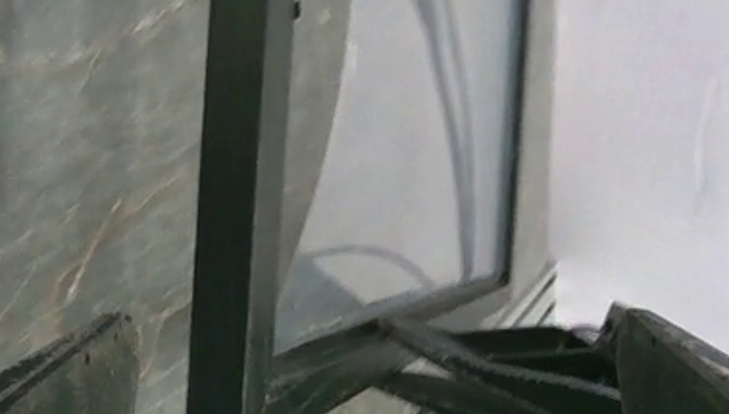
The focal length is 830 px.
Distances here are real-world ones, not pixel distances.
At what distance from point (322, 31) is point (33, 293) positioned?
0.573 ft

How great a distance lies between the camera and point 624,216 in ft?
2.646

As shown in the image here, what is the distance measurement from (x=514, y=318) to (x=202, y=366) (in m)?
0.532

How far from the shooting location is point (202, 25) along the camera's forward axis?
269 mm

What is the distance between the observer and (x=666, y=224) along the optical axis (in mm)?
792

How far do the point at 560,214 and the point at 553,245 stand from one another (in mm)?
34

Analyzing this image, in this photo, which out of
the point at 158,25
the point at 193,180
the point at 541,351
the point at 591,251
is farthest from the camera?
the point at 591,251

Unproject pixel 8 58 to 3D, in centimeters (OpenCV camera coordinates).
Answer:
(-8.4, -3.5, 19.9)

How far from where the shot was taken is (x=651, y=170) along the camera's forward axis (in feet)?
2.577

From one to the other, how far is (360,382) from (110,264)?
3.48 inches

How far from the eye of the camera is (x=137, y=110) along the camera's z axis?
243 millimetres

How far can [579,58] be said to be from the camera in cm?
78.7

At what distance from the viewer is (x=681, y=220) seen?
2.578 ft

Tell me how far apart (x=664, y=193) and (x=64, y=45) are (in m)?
0.677

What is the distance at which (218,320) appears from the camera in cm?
19.6

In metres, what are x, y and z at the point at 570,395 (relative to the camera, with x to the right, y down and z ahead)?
(0.069, 0.063, 0.274)

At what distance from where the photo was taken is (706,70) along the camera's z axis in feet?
2.453

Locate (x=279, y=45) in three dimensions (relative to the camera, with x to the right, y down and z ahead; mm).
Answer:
(-19, -37, 192)

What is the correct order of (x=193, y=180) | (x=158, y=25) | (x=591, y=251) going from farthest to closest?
1. (x=591, y=251)
2. (x=193, y=180)
3. (x=158, y=25)

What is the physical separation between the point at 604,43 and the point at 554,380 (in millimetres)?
563

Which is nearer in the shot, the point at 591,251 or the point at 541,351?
the point at 541,351

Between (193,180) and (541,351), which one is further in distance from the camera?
(541,351)
